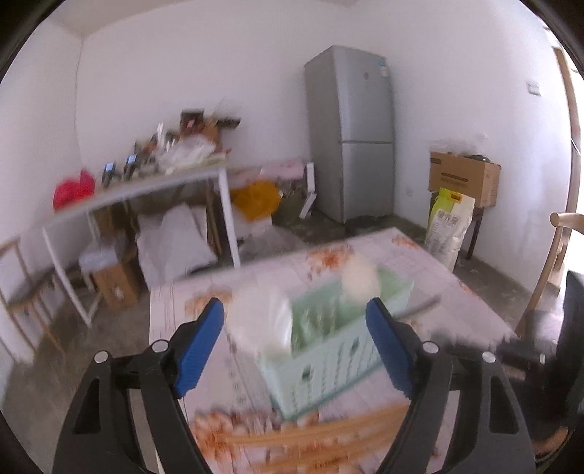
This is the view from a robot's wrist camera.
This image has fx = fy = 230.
Question: Report the depth difference of the point at x=263, y=130 with respect to the point at x=204, y=391. Use metres.
Answer: 1.59 m.

Question: Now find how far the green caddy at x=329, y=357 is from the point at x=307, y=74. Use metres.
Answer: 2.24 m.

Question: So which is further, the green caddy at x=329, y=357 or the point at x=307, y=74?
Answer: The point at x=307, y=74.

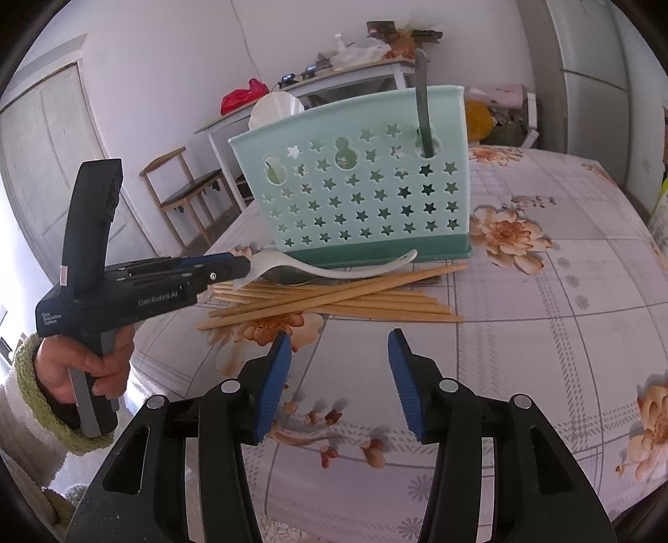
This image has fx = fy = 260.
Question: Report the depth difference of the point at x=189, y=93 with respect to the point at x=541, y=265. Use metres.
Answer: 1.17 m.

Question: Now find how far the caddy at x=355, y=200 is from the chopsticks at x=334, y=299. Use metres.
Answer: 0.09 m.

Question: So which is further, the point at x=437, y=103 or the caddy at x=355, y=200?
Answer: The caddy at x=355, y=200.

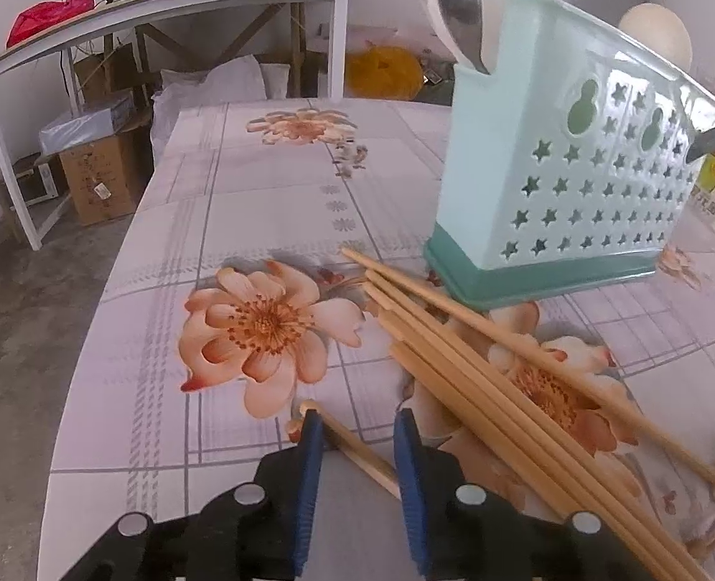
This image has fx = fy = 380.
Question: Report the depth difference of the table at x=203, y=193 with respect to the holder at x=564, y=186. Use metres.
Answer: 0.11 m.

Question: Now find how far the table at x=203, y=193 is from the holder at x=564, y=186. Use metres.
Answer: 0.23 m.

Question: So which is further, the point at x=359, y=118 or the point at x=153, y=152?
Answer: The point at x=153, y=152.

